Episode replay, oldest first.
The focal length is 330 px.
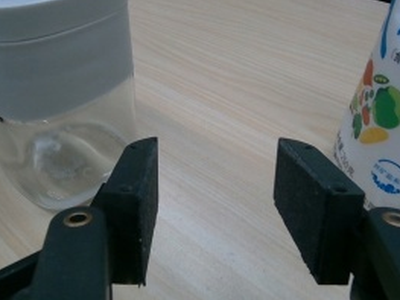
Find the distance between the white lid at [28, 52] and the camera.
~11.8 cm.
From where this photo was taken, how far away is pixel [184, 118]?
~25.3 cm.
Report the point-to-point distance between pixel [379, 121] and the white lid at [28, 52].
~15.5 cm.
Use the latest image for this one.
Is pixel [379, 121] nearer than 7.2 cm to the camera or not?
No.
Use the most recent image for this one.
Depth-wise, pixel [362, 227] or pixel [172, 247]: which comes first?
Pixel [362, 227].
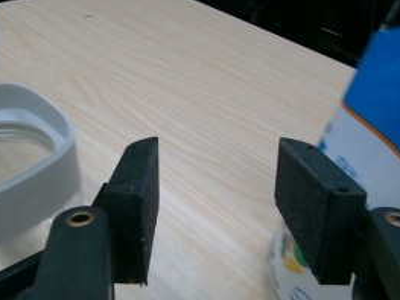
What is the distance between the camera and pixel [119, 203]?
~7.2 cm.
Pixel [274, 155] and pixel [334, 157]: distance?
~18.0 cm.
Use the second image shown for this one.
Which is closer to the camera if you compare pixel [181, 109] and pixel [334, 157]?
Pixel [334, 157].
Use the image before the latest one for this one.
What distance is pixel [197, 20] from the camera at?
~38.7 cm.
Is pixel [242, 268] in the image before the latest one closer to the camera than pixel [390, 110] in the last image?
No.
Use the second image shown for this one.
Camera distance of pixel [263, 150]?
~33.7 cm.
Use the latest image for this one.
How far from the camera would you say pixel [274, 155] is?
~33.3 cm.
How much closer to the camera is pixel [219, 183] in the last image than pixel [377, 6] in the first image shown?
17.5 cm.
